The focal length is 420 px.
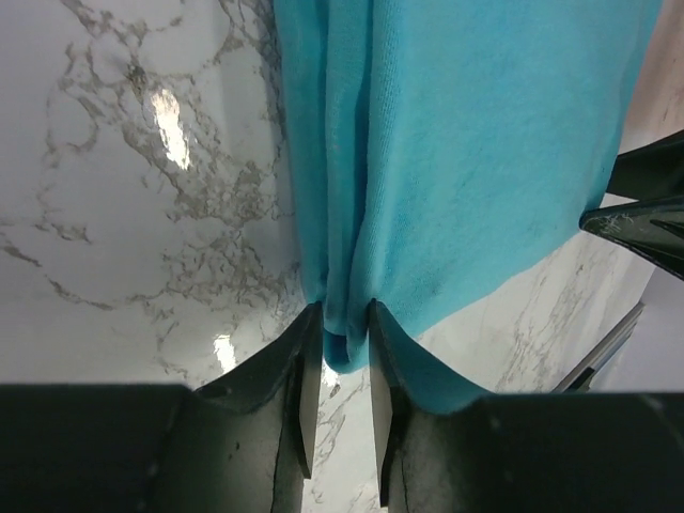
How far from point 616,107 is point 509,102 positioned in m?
0.105

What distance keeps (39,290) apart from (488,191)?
155 mm

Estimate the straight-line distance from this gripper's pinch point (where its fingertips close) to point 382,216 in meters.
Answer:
0.039

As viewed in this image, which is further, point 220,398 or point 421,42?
point 421,42

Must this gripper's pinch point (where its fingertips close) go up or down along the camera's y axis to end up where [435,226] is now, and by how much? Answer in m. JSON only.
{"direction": "up", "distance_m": 0.031}

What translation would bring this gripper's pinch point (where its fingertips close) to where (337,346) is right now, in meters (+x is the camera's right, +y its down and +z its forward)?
(-0.002, 0.014, 0.005)

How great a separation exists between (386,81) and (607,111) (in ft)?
0.542

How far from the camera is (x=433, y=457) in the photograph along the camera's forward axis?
0.053m

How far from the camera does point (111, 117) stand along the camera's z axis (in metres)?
0.096

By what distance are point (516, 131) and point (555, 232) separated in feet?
0.314

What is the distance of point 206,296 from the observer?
0.134m

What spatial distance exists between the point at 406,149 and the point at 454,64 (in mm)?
32

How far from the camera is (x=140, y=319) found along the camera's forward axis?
0.401ft

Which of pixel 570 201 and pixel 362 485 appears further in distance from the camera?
pixel 362 485

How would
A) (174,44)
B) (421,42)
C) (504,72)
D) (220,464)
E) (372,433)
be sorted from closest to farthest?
1. (220,464)
2. (174,44)
3. (421,42)
4. (504,72)
5. (372,433)

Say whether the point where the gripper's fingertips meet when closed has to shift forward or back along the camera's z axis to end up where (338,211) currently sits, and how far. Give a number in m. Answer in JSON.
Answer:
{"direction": "back", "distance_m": 0.024}

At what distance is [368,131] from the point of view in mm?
120

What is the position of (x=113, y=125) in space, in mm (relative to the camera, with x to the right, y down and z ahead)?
(-55, -31, 97)

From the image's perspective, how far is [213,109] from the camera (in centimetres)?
11.0

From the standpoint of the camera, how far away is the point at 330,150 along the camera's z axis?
0.118 metres

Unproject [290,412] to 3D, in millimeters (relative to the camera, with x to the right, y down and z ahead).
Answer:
(-12, 32, 86)

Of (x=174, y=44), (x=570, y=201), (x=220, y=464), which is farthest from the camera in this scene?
(x=570, y=201)

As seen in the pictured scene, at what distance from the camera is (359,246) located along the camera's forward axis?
13.3 cm

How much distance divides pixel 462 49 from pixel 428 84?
0.062ft

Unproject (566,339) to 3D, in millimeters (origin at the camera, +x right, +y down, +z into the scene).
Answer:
(253, 94, 482)

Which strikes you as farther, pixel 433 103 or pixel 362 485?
pixel 362 485

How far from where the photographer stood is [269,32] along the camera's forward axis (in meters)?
0.111
